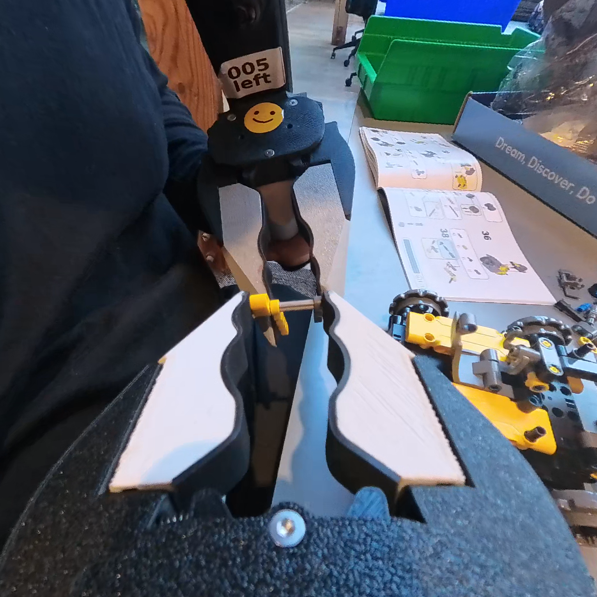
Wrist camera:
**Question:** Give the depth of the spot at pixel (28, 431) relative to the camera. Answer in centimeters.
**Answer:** That's 13.4 cm.

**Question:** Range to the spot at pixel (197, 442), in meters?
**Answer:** It's about 0.066 m away.

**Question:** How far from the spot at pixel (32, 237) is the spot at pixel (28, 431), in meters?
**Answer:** Roughly 0.090 m in a straight line.

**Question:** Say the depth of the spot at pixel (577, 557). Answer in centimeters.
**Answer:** It's about 4.9 cm away.

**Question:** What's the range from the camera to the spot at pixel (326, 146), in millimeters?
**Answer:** I'd estimate 199 mm.

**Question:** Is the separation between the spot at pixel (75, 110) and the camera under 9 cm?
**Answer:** Nope

